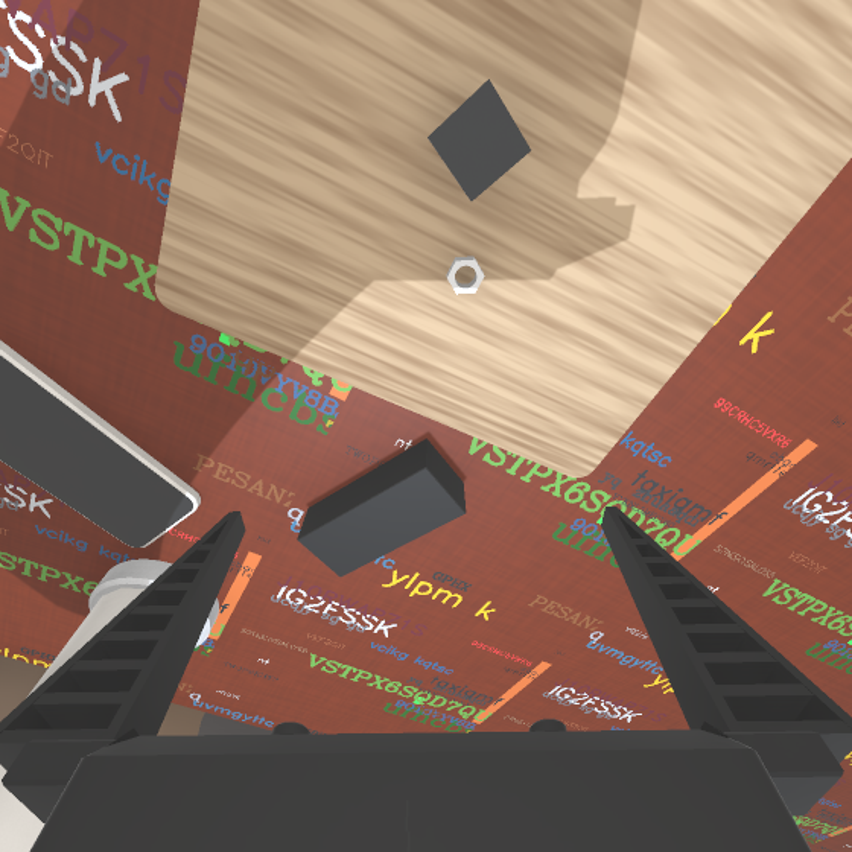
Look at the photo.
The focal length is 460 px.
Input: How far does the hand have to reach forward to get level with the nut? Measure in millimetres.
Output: 142 mm.
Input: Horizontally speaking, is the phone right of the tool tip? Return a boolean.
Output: False
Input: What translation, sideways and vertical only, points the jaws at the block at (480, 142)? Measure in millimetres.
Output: 22 mm right and 87 mm up in the end effector's frame.
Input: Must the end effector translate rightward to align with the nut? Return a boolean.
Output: True
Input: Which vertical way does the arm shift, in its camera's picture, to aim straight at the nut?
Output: In the picture, up.
